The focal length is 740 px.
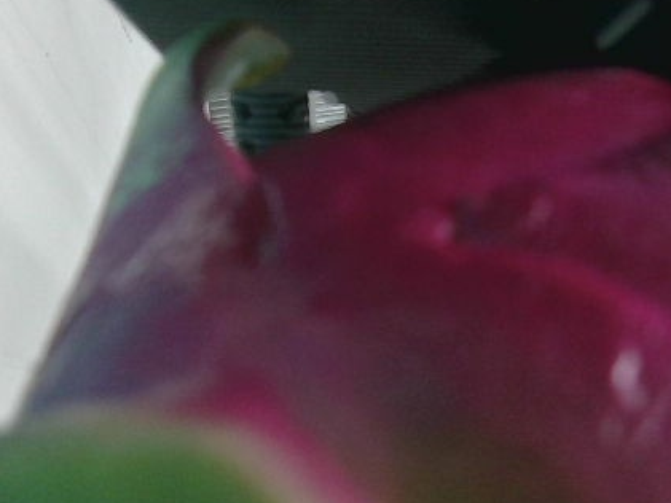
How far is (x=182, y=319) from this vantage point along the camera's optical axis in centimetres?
8.5

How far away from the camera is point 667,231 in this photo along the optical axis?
80mm

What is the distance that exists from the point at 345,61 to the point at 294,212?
2.0 cm

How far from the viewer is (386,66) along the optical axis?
0.306ft

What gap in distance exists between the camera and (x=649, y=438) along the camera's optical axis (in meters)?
0.069

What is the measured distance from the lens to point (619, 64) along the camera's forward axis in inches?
3.23

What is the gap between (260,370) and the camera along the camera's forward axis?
0.080m

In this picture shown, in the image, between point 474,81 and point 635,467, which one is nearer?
point 635,467

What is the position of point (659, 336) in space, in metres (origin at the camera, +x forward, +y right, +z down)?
(0.073, 0.033, 0.009)

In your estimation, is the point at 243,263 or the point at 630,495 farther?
the point at 243,263

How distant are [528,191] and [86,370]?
0.055 metres

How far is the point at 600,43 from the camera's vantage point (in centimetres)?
8.2

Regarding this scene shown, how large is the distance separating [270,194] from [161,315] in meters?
0.020

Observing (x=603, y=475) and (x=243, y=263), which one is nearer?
(x=603, y=475)

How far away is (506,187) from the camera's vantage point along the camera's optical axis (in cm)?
8.7

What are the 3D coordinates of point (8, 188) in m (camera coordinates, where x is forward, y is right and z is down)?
(0.518, -0.221, -0.042)
